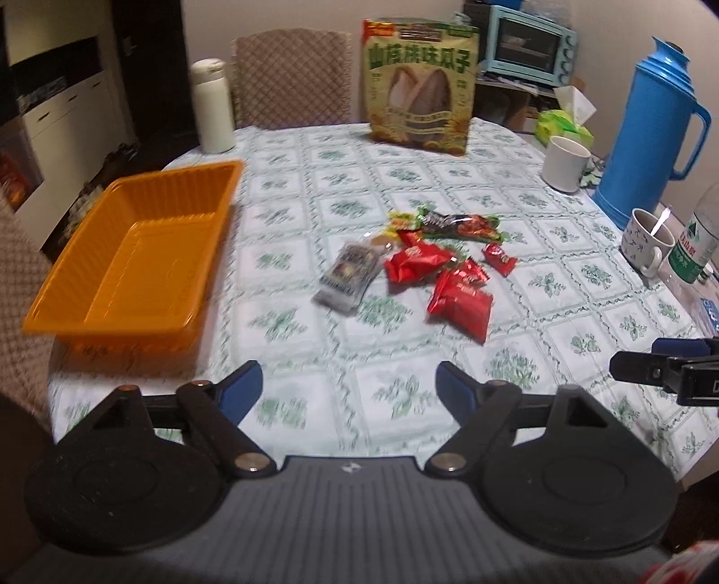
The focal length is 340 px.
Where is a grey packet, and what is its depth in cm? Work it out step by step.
Position in the image: (348, 276)
Opposite edges: (333, 264), (369, 285)
Span in the image = sqrt((369 - 333)**2 + (285 - 264)**2) = 42 px
True span ~ 4.1 cm
Distance = focal length * true span / span in the image = 340 * 4.1 / 42 = 33.2 cm
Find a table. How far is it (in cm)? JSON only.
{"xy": [562, 279], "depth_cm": 35.0}
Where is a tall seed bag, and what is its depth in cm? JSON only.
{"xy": [420, 88], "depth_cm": 48.8}
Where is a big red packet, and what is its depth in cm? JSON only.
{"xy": [461, 301], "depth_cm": 28.9}
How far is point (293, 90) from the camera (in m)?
1.06
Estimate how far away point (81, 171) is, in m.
1.79
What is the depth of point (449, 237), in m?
0.40
